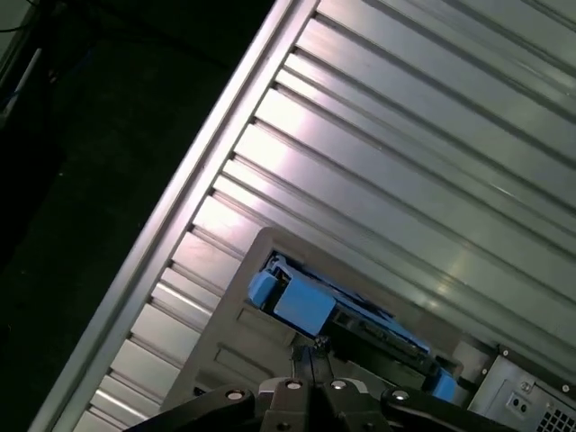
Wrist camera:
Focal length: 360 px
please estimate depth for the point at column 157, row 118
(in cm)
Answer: 110.2
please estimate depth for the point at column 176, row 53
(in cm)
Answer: 110.6
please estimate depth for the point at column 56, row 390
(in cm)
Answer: 33.3
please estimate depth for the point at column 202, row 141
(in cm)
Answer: 33.9
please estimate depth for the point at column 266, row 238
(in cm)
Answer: 33.2
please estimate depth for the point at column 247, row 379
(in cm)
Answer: 32.2
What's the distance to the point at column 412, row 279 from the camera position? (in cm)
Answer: 34.3
